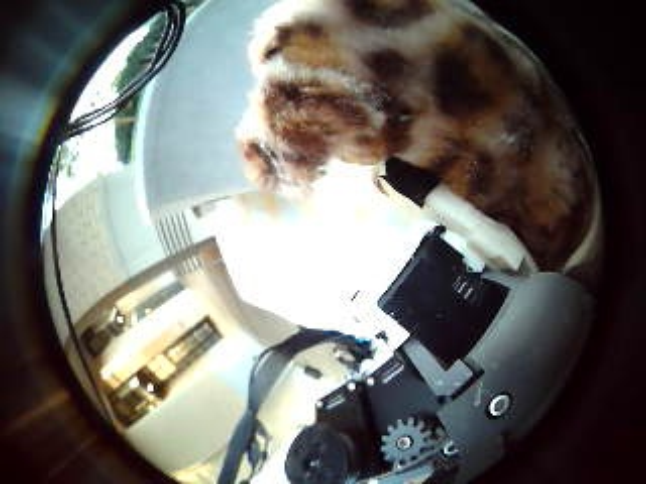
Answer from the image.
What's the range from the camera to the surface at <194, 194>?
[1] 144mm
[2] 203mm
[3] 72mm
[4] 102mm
[3] 72mm
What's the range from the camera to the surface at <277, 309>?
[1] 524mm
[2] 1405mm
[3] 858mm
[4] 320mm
[4] 320mm
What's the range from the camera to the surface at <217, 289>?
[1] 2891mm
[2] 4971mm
[1] 2891mm
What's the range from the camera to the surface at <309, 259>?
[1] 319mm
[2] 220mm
[2] 220mm
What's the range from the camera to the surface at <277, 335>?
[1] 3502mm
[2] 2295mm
[2] 2295mm
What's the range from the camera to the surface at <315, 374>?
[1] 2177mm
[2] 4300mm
[1] 2177mm
